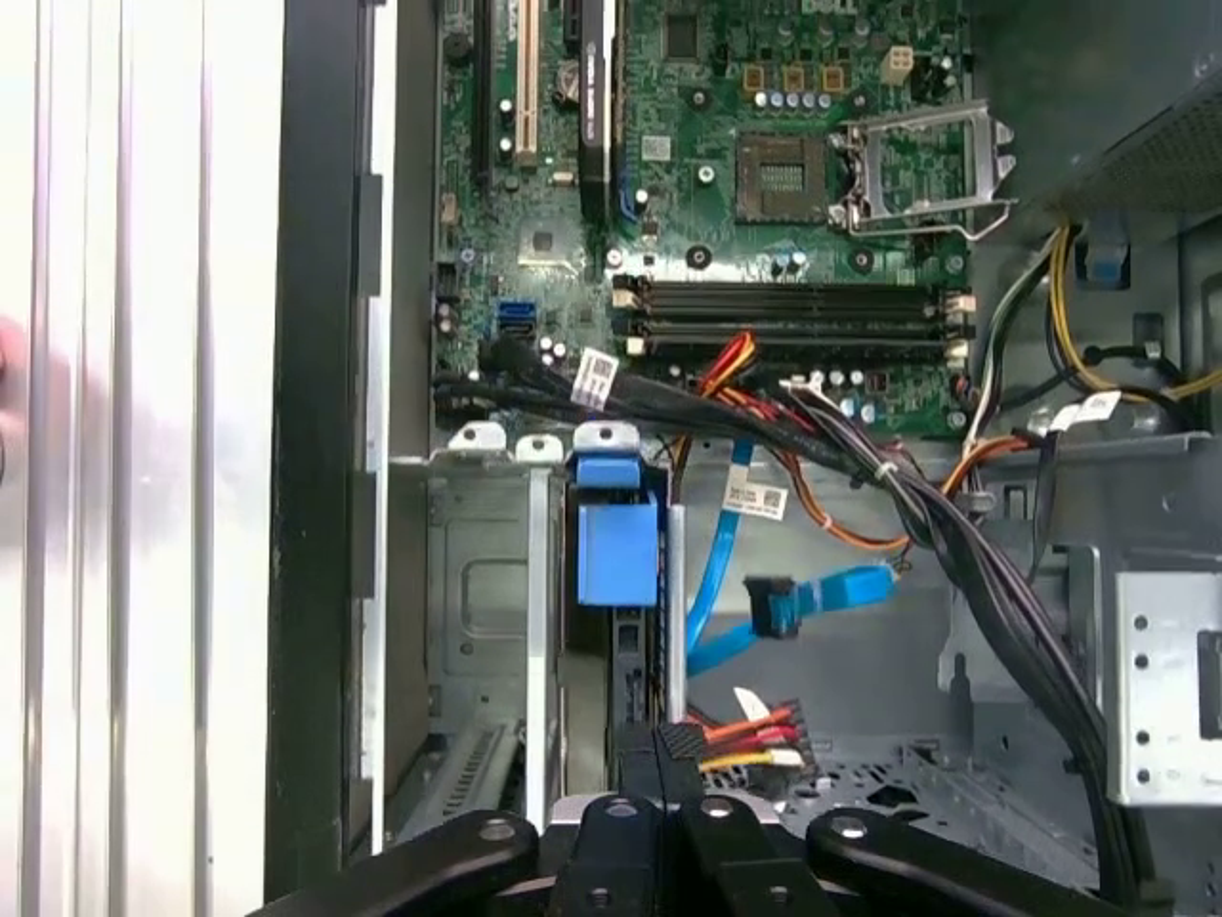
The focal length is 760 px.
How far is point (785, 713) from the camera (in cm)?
22.0
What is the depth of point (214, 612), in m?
0.358
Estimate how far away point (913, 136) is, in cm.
35.0
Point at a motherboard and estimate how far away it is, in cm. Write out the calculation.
Pixel: (673, 176)
Endpoints: (437, 204), (975, 219)
Size in the image = √((975 - 437)² + (219 - 204)²) = 538 px
Actual size ≈ 24.1 cm
Distance from the camera = focal length · actual size / size in the image = 760 · 24.1 / 538 = 34.0 cm
